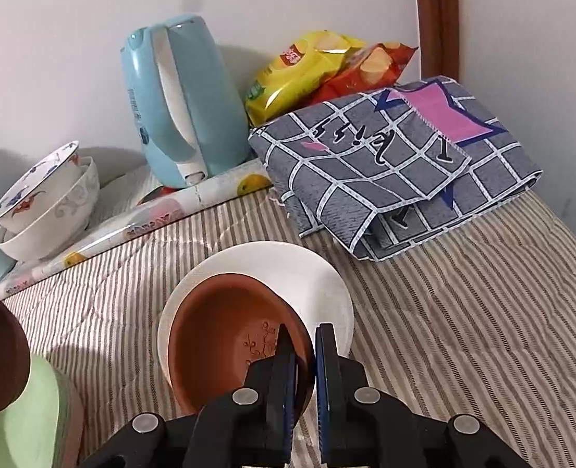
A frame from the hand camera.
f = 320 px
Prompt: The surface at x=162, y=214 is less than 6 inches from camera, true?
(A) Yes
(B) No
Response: (B)

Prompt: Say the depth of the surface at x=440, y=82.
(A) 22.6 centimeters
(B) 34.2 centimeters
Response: (B)

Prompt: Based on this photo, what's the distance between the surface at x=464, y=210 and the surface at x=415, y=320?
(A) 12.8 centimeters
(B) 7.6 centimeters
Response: (A)

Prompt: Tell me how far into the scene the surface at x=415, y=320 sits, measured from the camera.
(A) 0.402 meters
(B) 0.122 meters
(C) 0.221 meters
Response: (C)

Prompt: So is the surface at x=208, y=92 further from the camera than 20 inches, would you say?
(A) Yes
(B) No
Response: (B)

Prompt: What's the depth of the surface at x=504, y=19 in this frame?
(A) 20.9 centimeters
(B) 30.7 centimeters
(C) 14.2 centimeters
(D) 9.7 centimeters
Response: (B)

